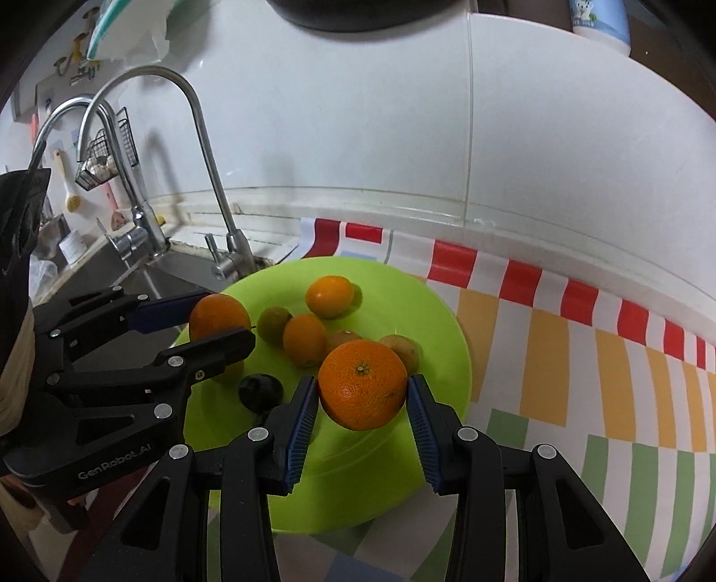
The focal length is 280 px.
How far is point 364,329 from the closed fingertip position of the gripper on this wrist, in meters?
0.077

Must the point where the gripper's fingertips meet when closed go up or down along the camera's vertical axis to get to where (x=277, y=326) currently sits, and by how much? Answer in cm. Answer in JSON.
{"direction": "up", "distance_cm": 2.4}

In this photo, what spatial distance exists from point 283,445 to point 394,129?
0.252 m

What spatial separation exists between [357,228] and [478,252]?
4.91 inches

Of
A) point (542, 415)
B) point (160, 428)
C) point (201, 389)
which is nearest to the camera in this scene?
point (160, 428)

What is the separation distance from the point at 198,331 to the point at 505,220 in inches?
10.11

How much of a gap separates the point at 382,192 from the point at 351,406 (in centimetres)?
22.6

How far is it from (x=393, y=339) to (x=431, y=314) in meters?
0.043

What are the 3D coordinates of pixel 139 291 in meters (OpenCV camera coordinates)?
(-0.349, -0.026, 0.328)

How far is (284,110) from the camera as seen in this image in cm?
23.6

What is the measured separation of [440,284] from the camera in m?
0.243

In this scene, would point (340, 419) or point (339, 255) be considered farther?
point (339, 255)

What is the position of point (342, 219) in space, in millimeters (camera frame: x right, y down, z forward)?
(-22, -95, 288)

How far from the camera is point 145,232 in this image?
0.355 m

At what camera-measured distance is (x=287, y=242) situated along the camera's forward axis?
0.324 meters

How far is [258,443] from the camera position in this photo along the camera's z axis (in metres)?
0.070

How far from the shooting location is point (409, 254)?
26.4 cm

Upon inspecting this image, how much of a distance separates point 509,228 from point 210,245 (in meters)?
0.289

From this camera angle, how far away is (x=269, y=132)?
26.3cm

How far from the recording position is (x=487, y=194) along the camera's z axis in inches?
8.53

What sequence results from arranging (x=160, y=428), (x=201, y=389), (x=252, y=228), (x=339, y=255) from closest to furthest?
1. (x=160, y=428)
2. (x=201, y=389)
3. (x=339, y=255)
4. (x=252, y=228)

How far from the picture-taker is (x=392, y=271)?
227 millimetres

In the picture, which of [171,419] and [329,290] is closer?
[171,419]

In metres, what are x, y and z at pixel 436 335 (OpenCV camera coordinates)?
(0.049, 0.018, 0.180)

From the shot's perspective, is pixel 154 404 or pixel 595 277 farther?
pixel 595 277

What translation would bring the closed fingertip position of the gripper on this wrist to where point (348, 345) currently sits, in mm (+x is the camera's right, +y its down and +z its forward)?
(-7, -20, -11)

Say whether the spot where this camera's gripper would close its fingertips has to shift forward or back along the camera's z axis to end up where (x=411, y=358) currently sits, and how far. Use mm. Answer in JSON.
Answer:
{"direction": "forward", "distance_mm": 32}
